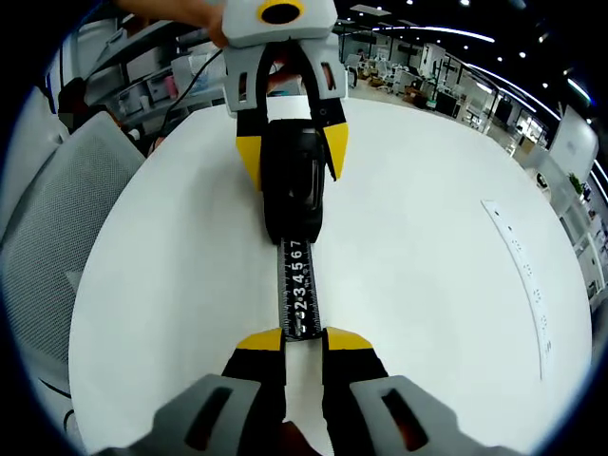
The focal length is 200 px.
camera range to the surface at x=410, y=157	0.27 m
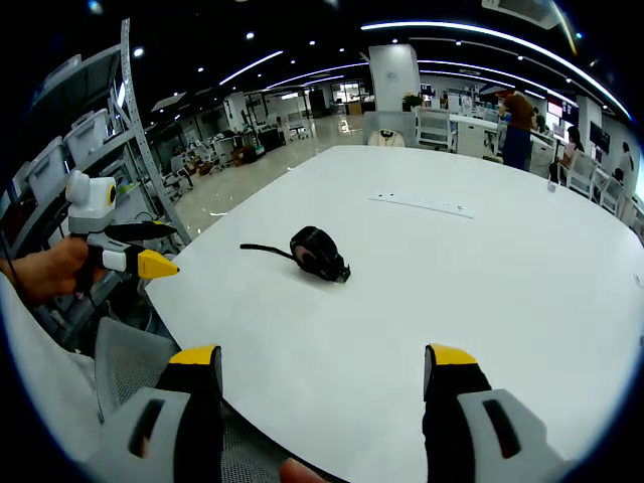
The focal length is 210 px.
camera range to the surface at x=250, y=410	0.21 m
